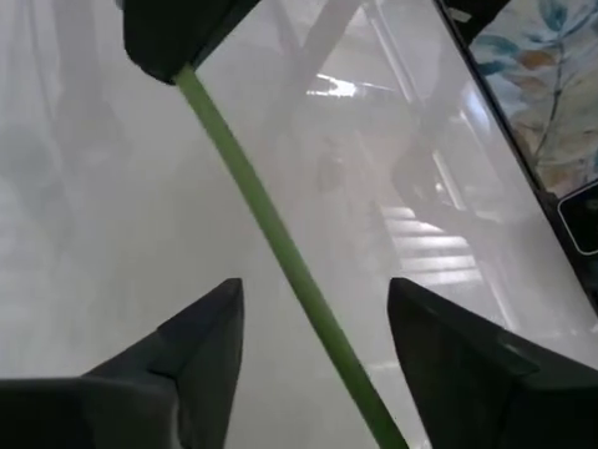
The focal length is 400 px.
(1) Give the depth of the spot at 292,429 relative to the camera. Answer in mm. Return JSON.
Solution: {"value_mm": 150}
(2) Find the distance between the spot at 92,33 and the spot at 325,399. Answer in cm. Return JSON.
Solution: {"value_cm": 20.5}
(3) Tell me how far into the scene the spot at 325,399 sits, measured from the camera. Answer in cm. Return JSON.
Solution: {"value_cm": 16.2}
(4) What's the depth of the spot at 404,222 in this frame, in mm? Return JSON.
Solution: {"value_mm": 236}
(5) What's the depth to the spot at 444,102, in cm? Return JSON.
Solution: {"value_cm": 32.8}
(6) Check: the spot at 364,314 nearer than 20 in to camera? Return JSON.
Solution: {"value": true}
